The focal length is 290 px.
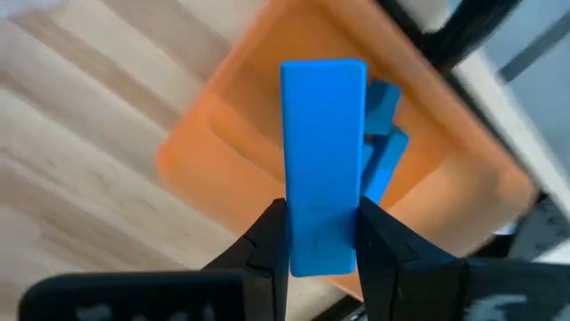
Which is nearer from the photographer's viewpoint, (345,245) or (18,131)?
(345,245)

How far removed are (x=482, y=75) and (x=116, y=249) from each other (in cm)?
31.9

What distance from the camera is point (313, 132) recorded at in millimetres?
84

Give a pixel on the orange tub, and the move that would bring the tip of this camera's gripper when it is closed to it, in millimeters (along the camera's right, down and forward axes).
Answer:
(233, 144), offset (-52, -31, 104)

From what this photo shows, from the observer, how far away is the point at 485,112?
206 mm

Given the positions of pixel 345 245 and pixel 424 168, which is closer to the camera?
pixel 345 245

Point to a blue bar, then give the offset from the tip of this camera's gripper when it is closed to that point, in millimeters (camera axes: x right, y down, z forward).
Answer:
[322, 152], offset (-1, -21, -23)

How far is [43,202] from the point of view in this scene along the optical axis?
224mm

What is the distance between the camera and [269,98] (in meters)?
0.20

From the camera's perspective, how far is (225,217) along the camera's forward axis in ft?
0.79

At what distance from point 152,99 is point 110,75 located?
28 millimetres

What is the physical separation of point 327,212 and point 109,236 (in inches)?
9.04

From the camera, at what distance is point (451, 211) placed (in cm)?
23.4

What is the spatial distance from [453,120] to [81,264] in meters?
0.32

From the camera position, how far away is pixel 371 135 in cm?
19.3

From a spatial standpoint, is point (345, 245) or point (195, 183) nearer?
point (345, 245)

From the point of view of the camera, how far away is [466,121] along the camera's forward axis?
5.99 inches

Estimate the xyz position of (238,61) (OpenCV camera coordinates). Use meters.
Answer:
(-0.033, -0.065, 0.187)

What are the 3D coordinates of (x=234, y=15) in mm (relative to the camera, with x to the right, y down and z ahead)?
(-34, -89, 175)
